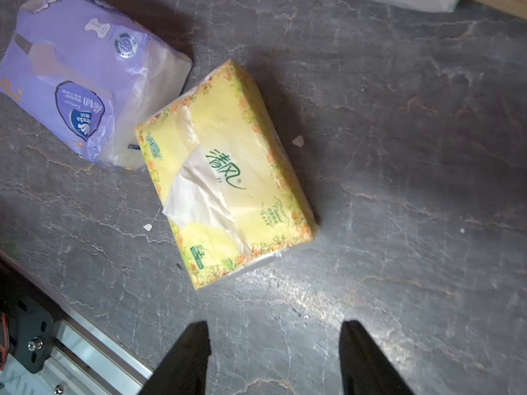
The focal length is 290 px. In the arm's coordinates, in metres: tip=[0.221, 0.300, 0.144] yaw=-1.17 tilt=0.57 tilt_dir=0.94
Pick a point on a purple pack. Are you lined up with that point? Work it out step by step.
Purple pack: pixel (89, 72)
Going straight down, the gripper lands at: (327, 248)
Offset right in the picture ≈ -0.160 m
Offset up in the picture ≈ 0.120 m
Picture right, in the arm's axes = (cos(yaw), sin(yaw)) = (cos(-1.17), sin(-1.17)) = (0.390, -0.921)
Picture up, in the arm's axes = (-sin(yaw), cos(yaw)) = (0.921, 0.390)
Move = offset right × picture right + offset up × picture up = -0.160 × (0.390, -0.921) + 0.120 × (0.921, 0.390) = (0.048, 0.194) m
Target = tip + move = (0.221, 0.300) + (0.048, 0.194) = (0.269, 0.494) m
Distance to move = √(0.048² + 0.194²) = 0.200 m
Lined up (within 0.02 m)? 0.200 ≥ 0.02, so no
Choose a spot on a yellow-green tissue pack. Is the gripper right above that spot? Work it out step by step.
Yellow-green tissue pack: pixel (236, 207)
Going straight down, the gripper lands at: (327, 248)
Offset right in the picture ≈ -0.050 m
Offset up in the picture ≈ 0.032 m
Picture right, in the arm's axes = (cos(yaw), sin(yaw)) = (cos(-1.17), sin(-1.17)) = (0.390, -0.921)
Picture up, in the arm's axes = (-sin(yaw), cos(yaw)) = (0.921, 0.390)
Move = offset right × picture right + offset up × picture up = -0.050 × (0.390, -0.921) + 0.032 × (0.921, 0.390) = (0.010, 0.059) m
Target = tip + move = (0.221, 0.300) + (0.010, 0.059) = (0.231, 0.359) m
Distance to move = √(0.010² + 0.059²) = 0.060 m
Lined up (within 0.02 m)? 0.060 ≥ 0.02, so no
